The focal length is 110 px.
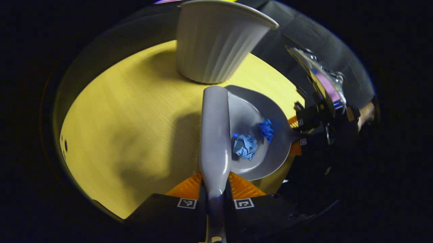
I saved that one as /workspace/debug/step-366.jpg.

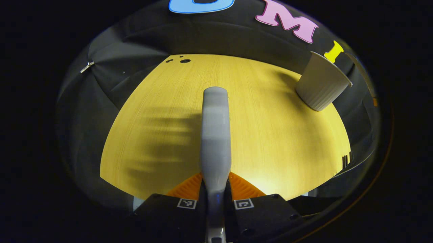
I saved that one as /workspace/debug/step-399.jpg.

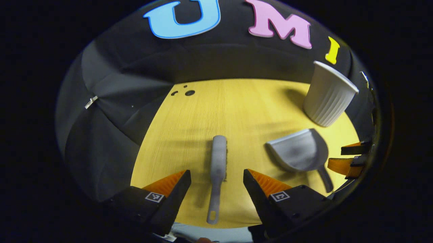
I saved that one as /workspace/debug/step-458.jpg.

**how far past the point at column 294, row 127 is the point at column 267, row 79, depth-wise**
9.1 inches

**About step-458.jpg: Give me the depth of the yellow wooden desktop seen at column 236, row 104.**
16.5 inches

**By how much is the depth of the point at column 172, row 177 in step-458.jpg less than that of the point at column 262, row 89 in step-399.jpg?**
9.3 inches

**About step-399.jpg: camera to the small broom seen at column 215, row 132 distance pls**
4.7 inches

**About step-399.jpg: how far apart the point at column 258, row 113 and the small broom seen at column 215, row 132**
8.0 inches

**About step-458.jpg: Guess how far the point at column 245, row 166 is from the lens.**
10.0 inches

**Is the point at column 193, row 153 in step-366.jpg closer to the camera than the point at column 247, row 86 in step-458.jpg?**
Yes

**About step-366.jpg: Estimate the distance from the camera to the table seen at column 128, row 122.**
7.2 inches

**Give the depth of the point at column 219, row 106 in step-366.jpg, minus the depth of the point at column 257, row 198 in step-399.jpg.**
2.8 inches

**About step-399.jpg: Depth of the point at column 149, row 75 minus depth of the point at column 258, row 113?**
3.7 inches

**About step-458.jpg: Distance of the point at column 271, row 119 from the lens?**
13.6 inches

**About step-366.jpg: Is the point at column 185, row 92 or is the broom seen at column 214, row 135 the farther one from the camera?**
The point at column 185, row 92

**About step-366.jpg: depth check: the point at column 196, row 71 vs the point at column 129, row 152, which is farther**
The point at column 196, row 71

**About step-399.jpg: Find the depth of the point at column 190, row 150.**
8.3 inches

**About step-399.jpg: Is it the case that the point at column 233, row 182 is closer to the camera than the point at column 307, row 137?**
Yes

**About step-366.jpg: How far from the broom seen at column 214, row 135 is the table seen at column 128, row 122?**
8.0 inches

